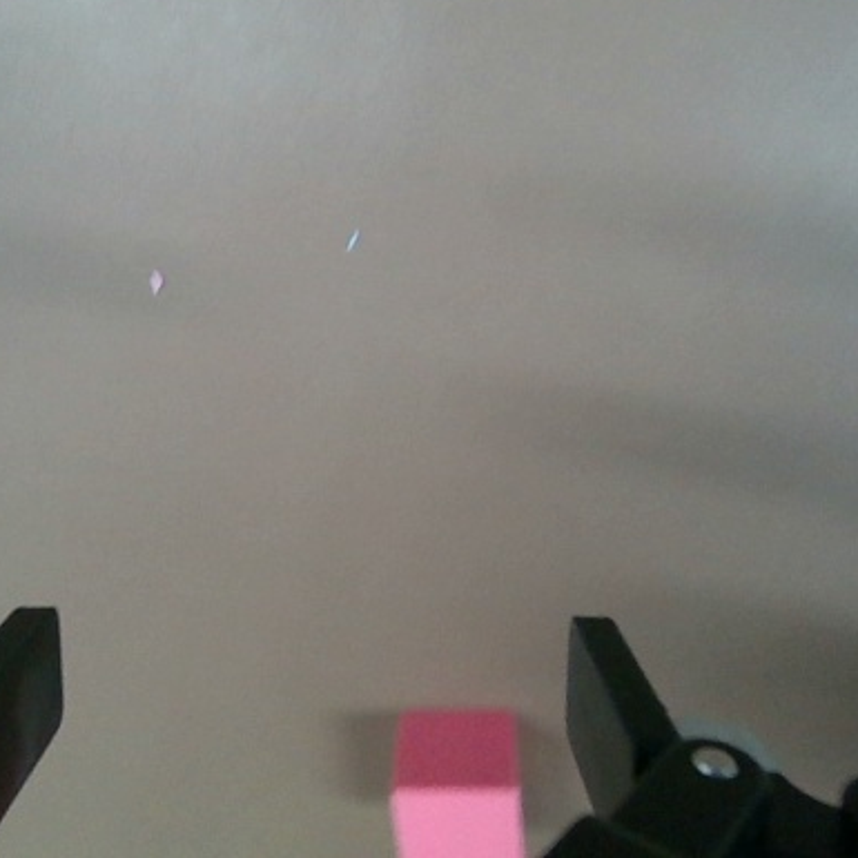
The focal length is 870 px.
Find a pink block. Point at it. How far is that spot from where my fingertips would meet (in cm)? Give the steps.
Where the fingertips would meet: at (316, 659), depth ≈ 16.4 cm
Pink block: at (453, 785), depth ≈ 41.4 cm
Forward = object depth - fingertip depth = 41.4 - 16.4 = 25.0 cm
Right of the fingertips ≈ 5.0 cm
Down from the fingertips ≈ 15.6 cm
Distance = sqrt(forward^2 + right^2 + down^2) = sqrt(25.0^2 + 5.0^2 + 15.6^2) = 29.9 cm
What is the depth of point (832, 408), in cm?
40.1
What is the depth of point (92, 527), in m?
0.462
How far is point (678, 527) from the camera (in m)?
0.424
